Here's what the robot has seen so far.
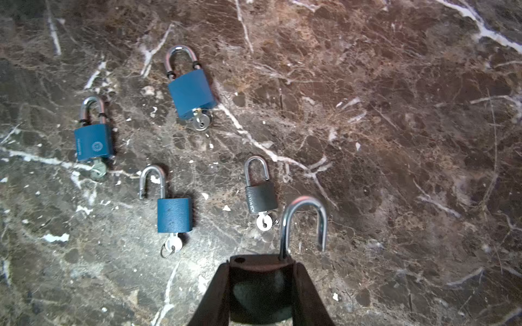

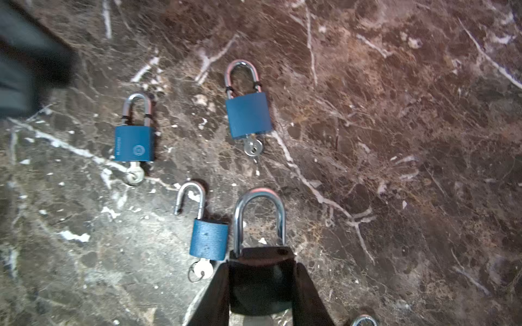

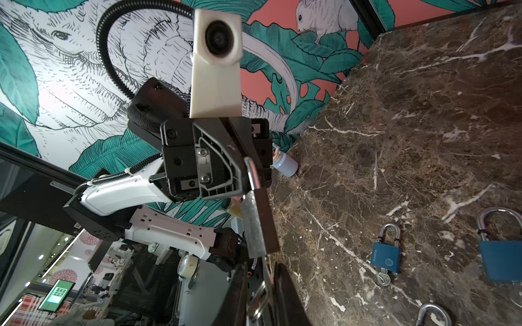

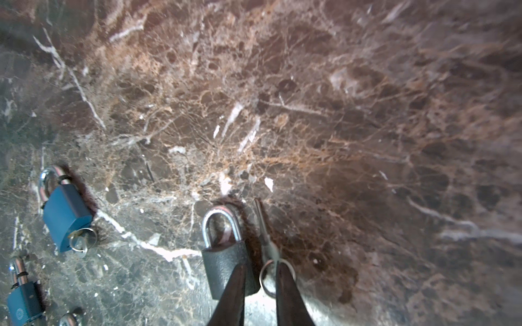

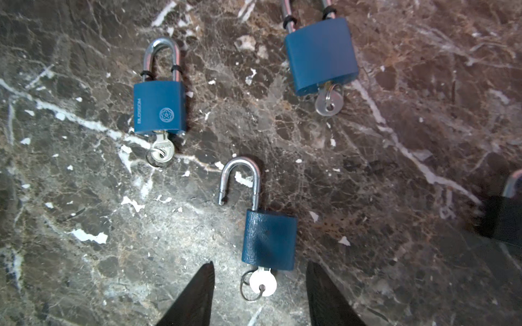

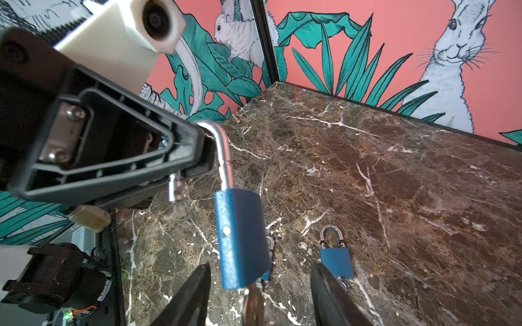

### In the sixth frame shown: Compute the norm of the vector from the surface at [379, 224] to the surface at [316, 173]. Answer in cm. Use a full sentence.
The real-world distance between the surface at [379, 224] and the surface at [316, 173] is approximately 14.7 cm.

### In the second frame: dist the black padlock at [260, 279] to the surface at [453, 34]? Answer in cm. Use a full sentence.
Going straight from the black padlock at [260, 279] to the surface at [453, 34] covers 33.0 cm.

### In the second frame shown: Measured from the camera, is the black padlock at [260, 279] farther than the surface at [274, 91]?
No

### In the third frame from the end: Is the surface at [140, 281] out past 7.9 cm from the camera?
Yes

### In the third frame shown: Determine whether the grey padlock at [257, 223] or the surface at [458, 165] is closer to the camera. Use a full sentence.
Of the grey padlock at [257, 223] and the surface at [458, 165], the camera is closer to the grey padlock at [257, 223].

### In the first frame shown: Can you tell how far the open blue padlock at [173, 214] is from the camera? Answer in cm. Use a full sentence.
The camera is separated from the open blue padlock at [173, 214] by 19.5 cm.

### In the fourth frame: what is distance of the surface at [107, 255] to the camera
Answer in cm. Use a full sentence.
Looking through the camera, the surface at [107, 255] is about 16.2 cm away.

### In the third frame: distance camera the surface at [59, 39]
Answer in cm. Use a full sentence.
The surface at [59, 39] lies at roughly 49.2 cm from the camera.

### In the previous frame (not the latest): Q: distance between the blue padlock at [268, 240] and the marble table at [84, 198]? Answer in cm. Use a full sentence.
Going straight from the blue padlock at [268, 240] to the marble table at [84, 198] covers 15.3 cm.

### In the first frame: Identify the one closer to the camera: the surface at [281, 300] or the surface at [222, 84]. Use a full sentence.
Between the surface at [281, 300] and the surface at [222, 84], the one that comes first in depth is the surface at [281, 300].

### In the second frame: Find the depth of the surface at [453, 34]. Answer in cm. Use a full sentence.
The z-distance from the camera to the surface at [453, 34] is 21.6 cm.

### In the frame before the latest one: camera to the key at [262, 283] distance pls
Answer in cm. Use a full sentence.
The depth at the key at [262, 283] is 13.3 cm.

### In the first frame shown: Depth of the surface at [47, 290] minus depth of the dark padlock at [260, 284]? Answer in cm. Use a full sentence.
Depth-wise, the surface at [47, 290] exceeds the dark padlock at [260, 284] by 12.6 cm.

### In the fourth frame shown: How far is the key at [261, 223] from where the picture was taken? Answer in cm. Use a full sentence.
Seen from the camera, the key at [261, 223] lies at a depth of 11.1 cm.

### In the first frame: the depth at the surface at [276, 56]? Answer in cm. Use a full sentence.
The depth of the surface at [276, 56] is 21.8 cm.

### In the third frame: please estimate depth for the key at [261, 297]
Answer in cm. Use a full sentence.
The distance between the lens and the key at [261, 297] is 7.0 cm.

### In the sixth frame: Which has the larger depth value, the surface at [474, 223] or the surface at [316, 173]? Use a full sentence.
Of the two, the surface at [474, 223] and the surface at [316, 173], the farther is the surface at [316, 173].

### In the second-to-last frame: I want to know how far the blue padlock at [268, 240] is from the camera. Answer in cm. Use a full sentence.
The distance from the camera to the blue padlock at [268, 240] is 12.7 cm.

